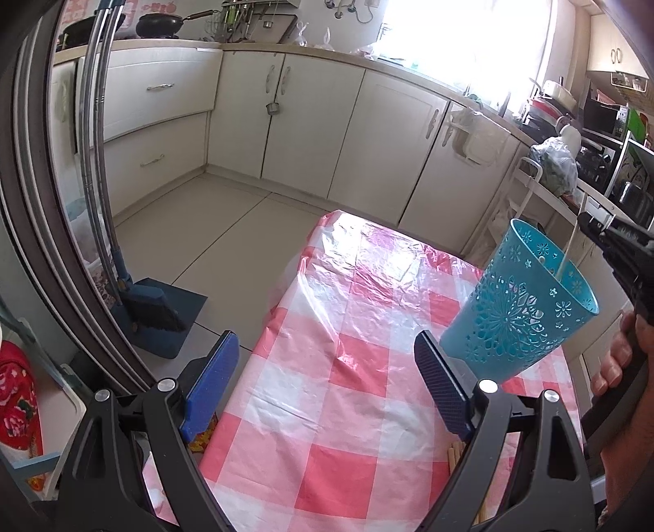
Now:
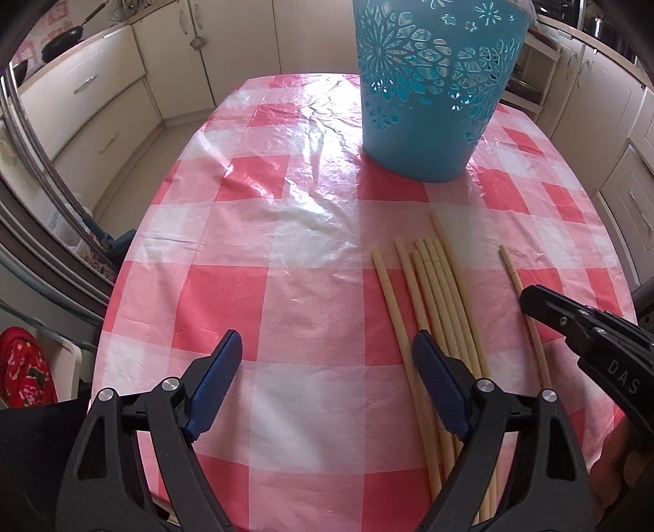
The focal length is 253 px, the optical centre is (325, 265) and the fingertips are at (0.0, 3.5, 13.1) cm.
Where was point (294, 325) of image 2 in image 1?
[393, 497]
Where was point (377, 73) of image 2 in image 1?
[491, 333]
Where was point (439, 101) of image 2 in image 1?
[517, 362]
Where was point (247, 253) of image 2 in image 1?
[362, 444]
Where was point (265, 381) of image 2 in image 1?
[371, 530]
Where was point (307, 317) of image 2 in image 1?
[401, 493]
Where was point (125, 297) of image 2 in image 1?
[234, 454]
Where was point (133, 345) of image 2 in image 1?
[248, 501]
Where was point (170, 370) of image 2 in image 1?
[293, 524]
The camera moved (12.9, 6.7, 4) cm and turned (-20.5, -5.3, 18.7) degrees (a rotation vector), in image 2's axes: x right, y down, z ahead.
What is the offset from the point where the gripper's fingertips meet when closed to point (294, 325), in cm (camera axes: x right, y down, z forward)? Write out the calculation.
Match in image 1: (393, 497)
Lens distortion: too large to triangulate
Depth ≈ 13.1 cm
Right of the camera = (x - centre x) · depth / focal length = (294 - 325) · 13.1 / 253 = -1.6 cm
Down from the camera = (y - centre y) · depth / focal length = (325 - 265) · 13.1 / 253 = 3.1 cm
From the fingertips = (right, down, depth) - fingertips = (-1.6, 3.1, 13.1) - (0.0, 3.5, 13.1) = (-1.6, -0.4, 0.0) cm
Between the fingers? yes
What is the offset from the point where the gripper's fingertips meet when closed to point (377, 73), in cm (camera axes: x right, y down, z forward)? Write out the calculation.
Match in image 1: (491, 333)
Lens distortion: too large to triangulate
Depth ≈ 12.8 cm
Right of the camera ≈ 3.4 cm
Down from the camera ≈ -12.6 cm
From the fingertips = (right, down, depth) - fingertips = (3.4, -12.6, 12.8) - (0.0, 3.5, 13.1) = (3.4, -16.1, -0.3) cm
Between the fingers? no
